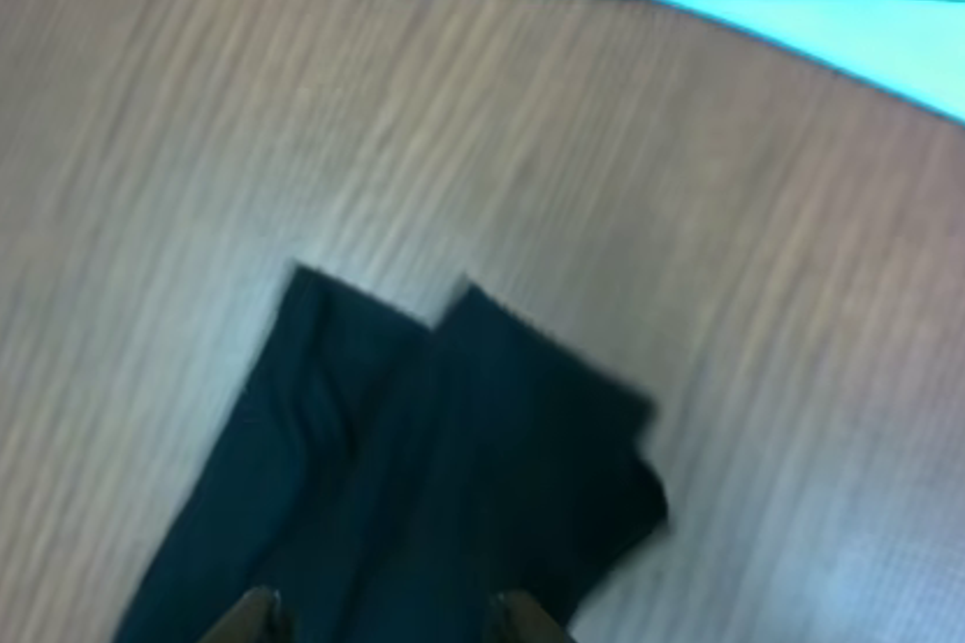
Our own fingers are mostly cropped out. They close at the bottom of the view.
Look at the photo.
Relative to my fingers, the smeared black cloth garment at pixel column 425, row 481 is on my right.
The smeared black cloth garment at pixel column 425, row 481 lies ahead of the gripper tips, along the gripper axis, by 7.9 in.
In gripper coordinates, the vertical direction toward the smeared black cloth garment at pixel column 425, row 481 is down.
